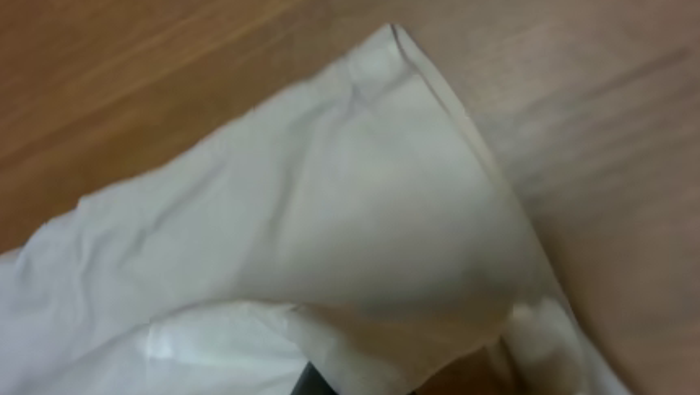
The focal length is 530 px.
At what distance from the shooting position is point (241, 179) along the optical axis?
308 millimetres

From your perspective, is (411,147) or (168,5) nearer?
(411,147)

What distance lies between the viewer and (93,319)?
1.101 feet

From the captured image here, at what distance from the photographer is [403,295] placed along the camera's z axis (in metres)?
0.281

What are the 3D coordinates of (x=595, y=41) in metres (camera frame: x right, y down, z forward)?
(0.120, -0.076, 0.256)

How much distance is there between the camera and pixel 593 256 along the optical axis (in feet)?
0.836

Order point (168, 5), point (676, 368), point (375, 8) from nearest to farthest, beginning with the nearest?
point (676, 368) < point (375, 8) < point (168, 5)

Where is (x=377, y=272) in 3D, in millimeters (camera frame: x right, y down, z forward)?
(15, 40, 285)

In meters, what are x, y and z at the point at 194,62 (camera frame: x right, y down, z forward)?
(-0.094, -0.082, 0.319)

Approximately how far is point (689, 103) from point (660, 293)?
90 millimetres

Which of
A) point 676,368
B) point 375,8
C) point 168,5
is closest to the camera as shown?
point 676,368

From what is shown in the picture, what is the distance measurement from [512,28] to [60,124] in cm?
28.6

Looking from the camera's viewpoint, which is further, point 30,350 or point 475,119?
point 30,350

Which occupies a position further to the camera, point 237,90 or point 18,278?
point 18,278

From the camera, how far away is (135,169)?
12.95 inches

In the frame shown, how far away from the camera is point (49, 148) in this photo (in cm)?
34.8

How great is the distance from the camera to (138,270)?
1.071ft

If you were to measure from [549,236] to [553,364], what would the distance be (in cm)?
6.2

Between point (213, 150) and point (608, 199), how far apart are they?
21.7cm

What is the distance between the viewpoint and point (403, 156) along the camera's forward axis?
0.282 metres

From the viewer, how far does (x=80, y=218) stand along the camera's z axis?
1.115 ft

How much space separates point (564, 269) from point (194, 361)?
0.707ft

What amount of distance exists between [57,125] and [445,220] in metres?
0.260
